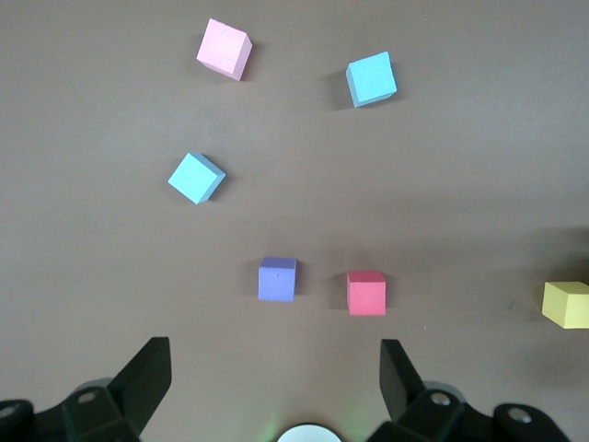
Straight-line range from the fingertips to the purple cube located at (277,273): 0.44 m.
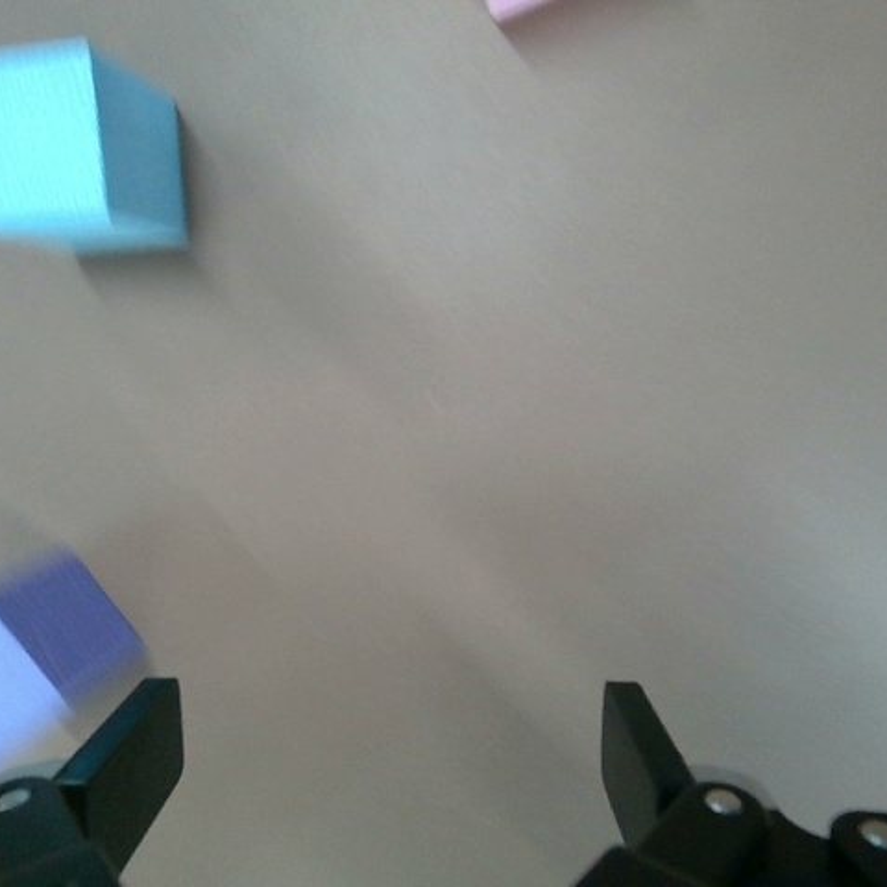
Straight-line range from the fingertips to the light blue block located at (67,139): 0.24 m.
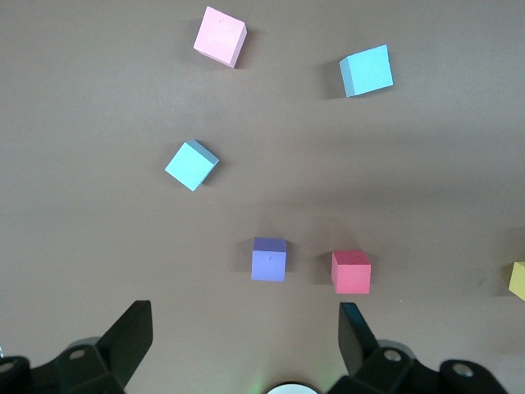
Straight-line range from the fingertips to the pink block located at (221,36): 0.44 m.
